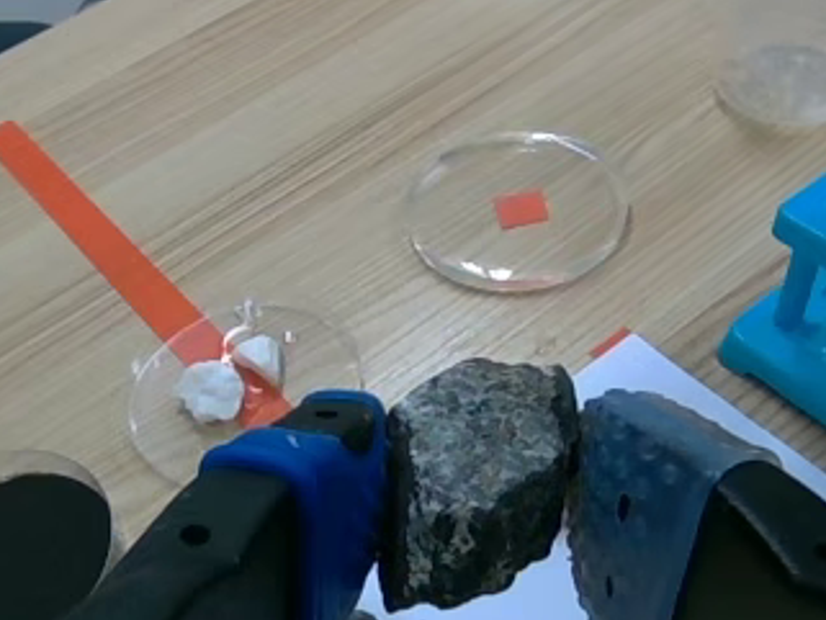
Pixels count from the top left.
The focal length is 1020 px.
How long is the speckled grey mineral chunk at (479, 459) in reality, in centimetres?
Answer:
3.4cm
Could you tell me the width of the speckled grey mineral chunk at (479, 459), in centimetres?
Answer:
2.4cm
